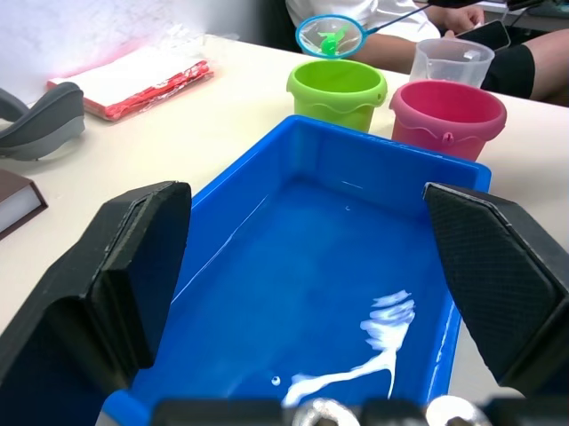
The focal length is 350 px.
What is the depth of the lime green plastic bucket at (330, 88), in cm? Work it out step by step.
True size ≈ 10.6 cm
Opposite edges: (289, 78), (382, 102)
Size in the image = √((382 - 289)² + (102 - 78)²) = 96 px
Depth = focal length · true size / size in the image = 350 · 10.6 / 96 = 38.6 cm
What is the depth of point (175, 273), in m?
0.082
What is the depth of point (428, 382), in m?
0.174
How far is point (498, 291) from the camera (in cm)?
6.8
